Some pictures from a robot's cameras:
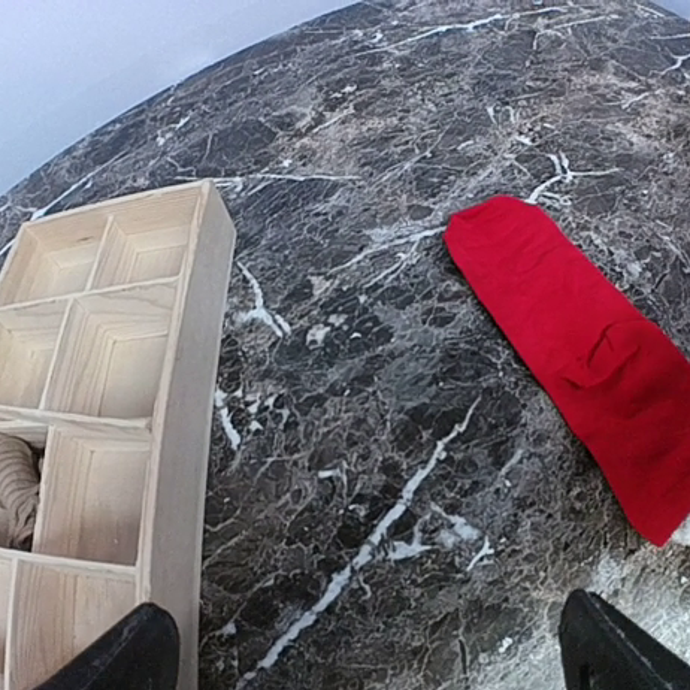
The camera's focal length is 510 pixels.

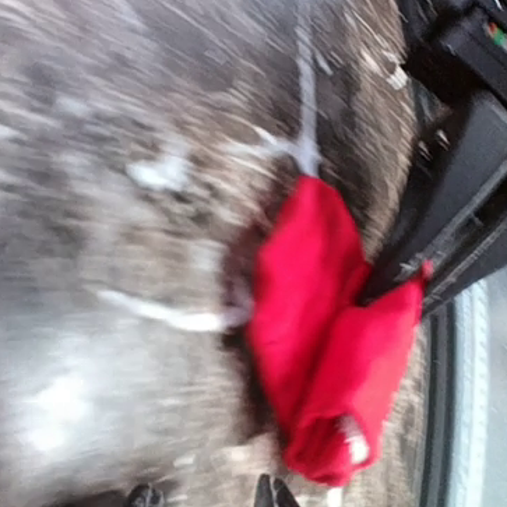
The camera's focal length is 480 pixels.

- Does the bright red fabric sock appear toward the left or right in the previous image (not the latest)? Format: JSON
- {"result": "right"}
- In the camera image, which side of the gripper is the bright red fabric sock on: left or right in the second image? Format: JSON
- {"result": "right"}
